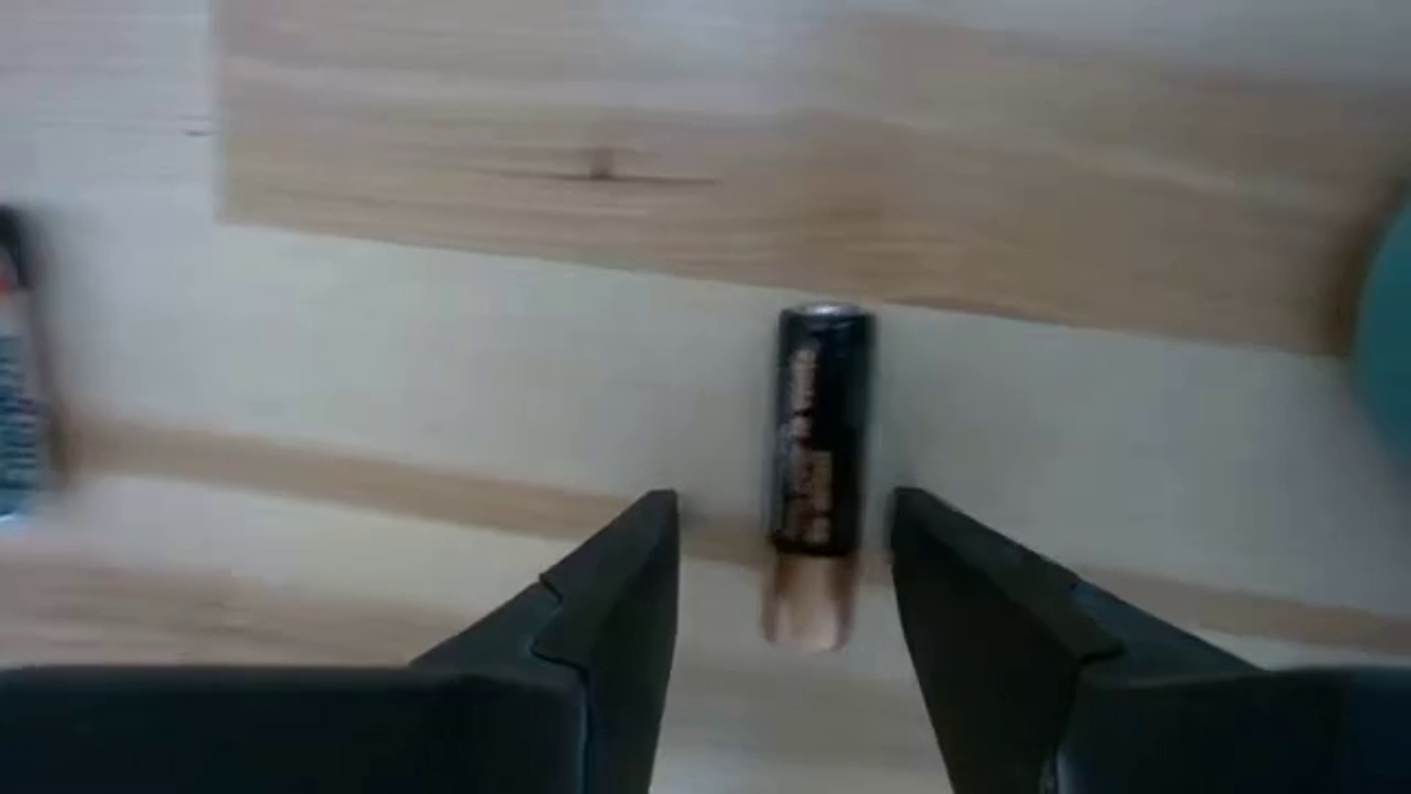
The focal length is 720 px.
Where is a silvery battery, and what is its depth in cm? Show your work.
Pixel: (23, 400)
Edge pixels: (25, 250), (25, 512)
Size in pixels = 512 − 250 = 262 px
Physical size ≈ 4.2 cm
Depth = focal length × physical size / size in pixels = 720 × 4.2 / 262 = 11.5 cm
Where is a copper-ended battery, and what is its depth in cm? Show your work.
Pixel: (825, 329)
Edge pixels: (771, 474), (862, 479)
Size in pixels = √((862 − 771)² + (479 − 474)²) = 91 px
Physical size ≈ 1.3 cm
Depth = focal length × physical size / size in pixels = 720 × 1.3 / 91 = 10.3 cm
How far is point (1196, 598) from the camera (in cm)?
11.1
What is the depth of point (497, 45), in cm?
10.0
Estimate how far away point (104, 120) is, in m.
0.105
